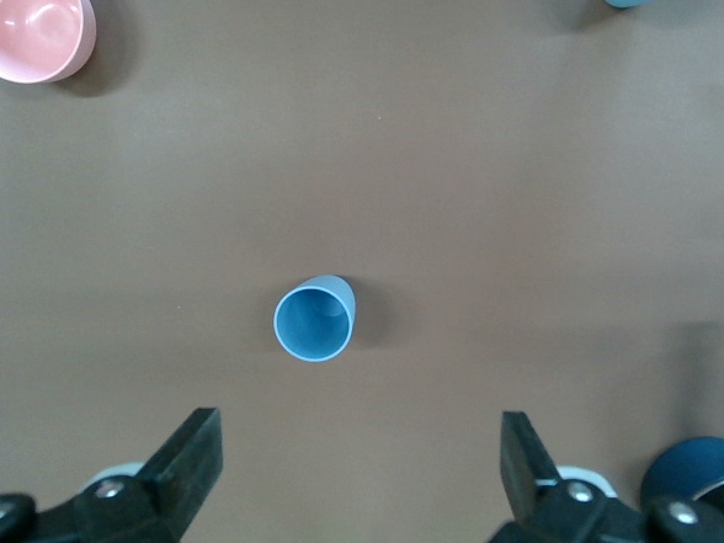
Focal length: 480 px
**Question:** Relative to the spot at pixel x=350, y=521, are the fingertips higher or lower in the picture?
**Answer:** Higher.

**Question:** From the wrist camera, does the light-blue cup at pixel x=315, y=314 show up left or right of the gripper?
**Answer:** left

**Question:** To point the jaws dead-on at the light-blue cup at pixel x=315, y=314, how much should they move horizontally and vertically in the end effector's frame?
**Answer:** Left 3.2 inches, down 2.4 inches.

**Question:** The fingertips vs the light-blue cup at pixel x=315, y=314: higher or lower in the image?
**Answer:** Lower.

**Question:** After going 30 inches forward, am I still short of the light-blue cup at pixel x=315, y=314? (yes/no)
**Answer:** No.

